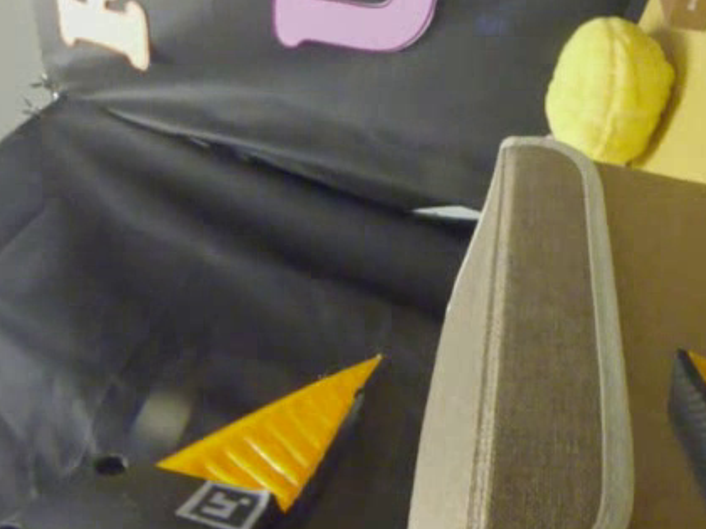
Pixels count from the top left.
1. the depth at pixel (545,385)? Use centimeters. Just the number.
18.4
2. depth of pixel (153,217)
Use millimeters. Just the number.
1063
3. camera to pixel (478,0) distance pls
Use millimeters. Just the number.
780
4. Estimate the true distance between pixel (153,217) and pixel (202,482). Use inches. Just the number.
41.3
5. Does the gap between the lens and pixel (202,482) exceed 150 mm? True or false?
false
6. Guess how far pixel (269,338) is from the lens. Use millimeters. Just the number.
891
